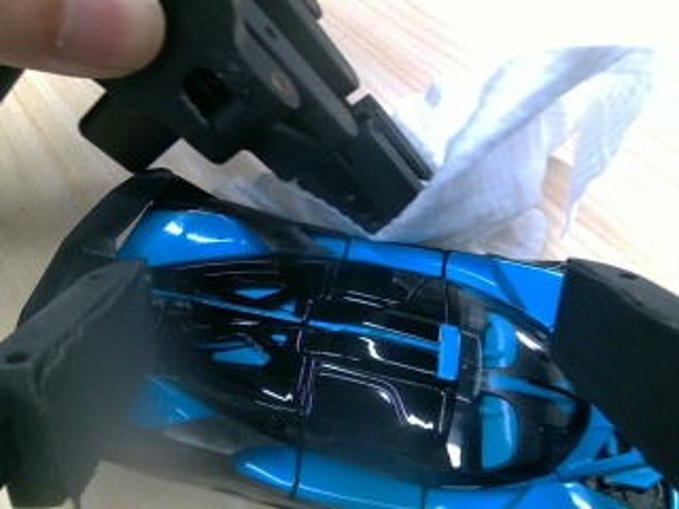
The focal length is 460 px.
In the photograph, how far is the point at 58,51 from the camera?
6.6cm

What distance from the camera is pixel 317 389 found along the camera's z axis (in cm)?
8.9

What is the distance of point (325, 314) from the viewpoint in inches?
3.73

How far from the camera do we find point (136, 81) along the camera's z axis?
0.079 metres

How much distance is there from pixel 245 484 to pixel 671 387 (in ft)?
0.240

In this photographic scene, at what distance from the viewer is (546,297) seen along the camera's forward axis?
11.0 cm

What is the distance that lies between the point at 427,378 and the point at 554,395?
30 mm

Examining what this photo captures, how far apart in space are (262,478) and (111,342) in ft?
0.137

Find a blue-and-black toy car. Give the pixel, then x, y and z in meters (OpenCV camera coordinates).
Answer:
[342, 372], at (0.000, 0.023, 0.090)

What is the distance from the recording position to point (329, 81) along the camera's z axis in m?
0.120

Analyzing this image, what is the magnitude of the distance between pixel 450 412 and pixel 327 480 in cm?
2.7

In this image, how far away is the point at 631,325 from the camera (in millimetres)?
71

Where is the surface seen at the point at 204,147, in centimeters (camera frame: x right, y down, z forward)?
(-2.6, -2.1, 8.7)

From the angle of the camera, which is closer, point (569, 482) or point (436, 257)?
point (569, 482)

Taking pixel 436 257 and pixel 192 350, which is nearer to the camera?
pixel 192 350

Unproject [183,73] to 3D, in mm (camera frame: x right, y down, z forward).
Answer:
(-27, -31, 78)

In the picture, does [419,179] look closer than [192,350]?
No

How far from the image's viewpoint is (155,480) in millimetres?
108
